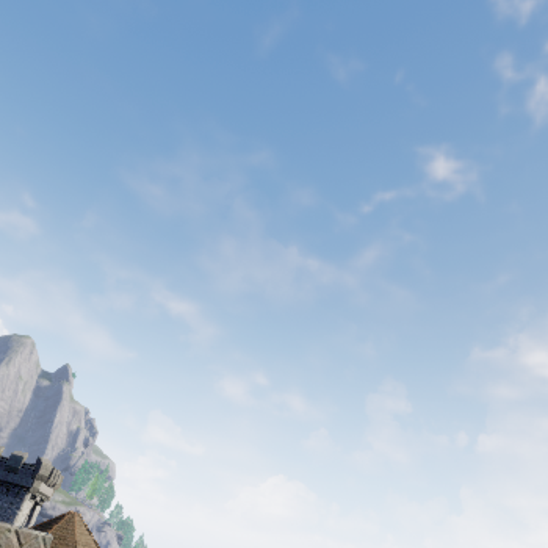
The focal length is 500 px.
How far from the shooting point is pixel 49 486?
55344mm

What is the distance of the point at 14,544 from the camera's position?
5772mm

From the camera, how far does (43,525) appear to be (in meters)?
29.6

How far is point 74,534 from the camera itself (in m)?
29.2

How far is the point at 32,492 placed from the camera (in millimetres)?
50673

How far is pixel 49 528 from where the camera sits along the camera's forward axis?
95.7 feet
